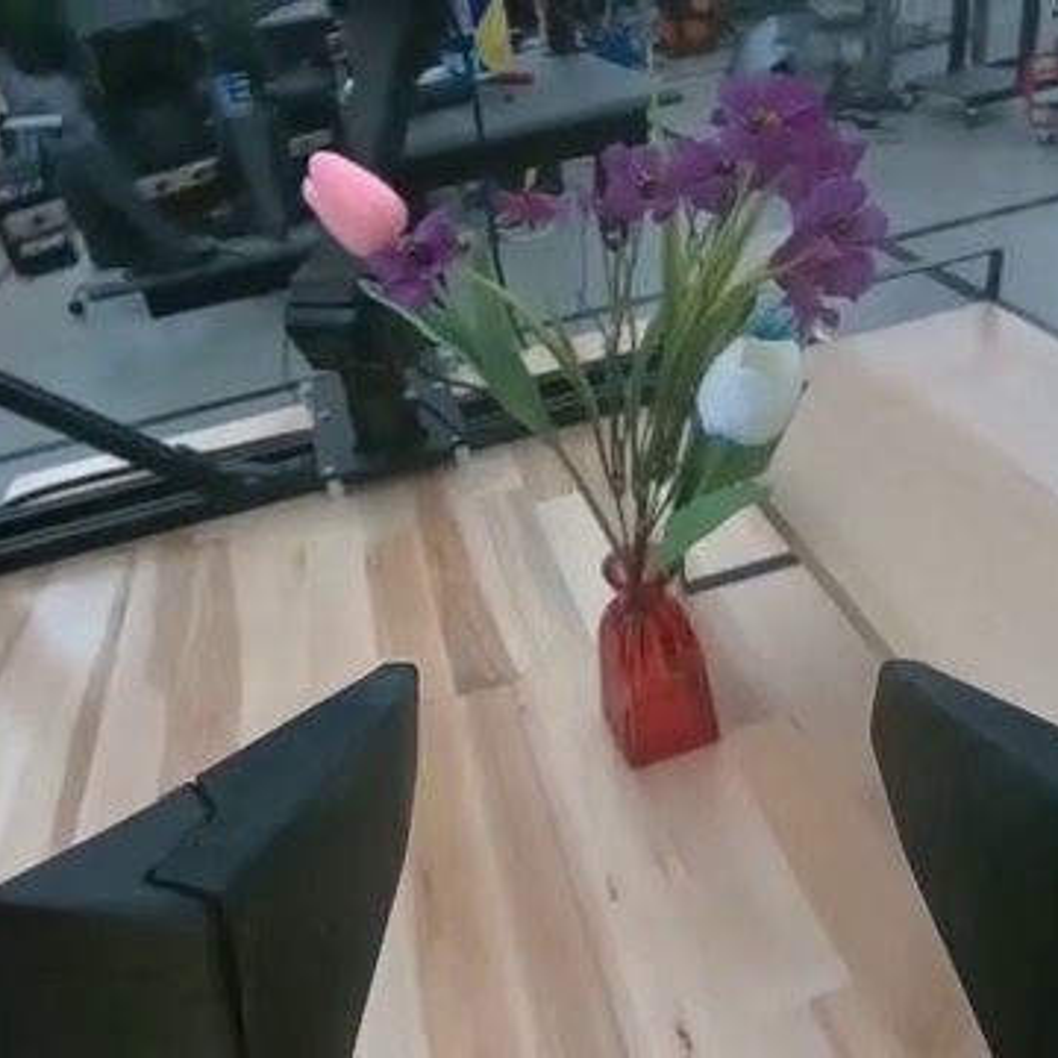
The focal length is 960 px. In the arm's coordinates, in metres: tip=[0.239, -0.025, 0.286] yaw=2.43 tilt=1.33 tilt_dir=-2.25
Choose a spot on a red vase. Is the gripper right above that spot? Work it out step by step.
Red vase: pixel (656, 689)
Going straight down, the gripper lands: below the image
Error right in the image: about 0.006 m
Error up in the image: about 0.277 m
Image right, in the arm's axes = (cos(yaw), sin(yaw)) = (cos(2.43), sin(2.43)) = (-0.757, 0.653)
Image up, in the arm's axes = (-sin(yaw), cos(yaw)) = (-0.653, -0.757)
Move = error right * image right + error up * image up = 0.006 * (-0.757, 0.653) + 0.277 * (-0.653, -0.757) = (-0.185, -0.206) m
Target = tip + move = (0.239, -0.025) + (-0.185, -0.206) = (0.054, -0.231) m
Distance to move = sqrt((-0.185)^2 + (-0.206)^2) = 0.277 m
Lined up (within 0.02 m)? 0.277 >= 0.02, so no
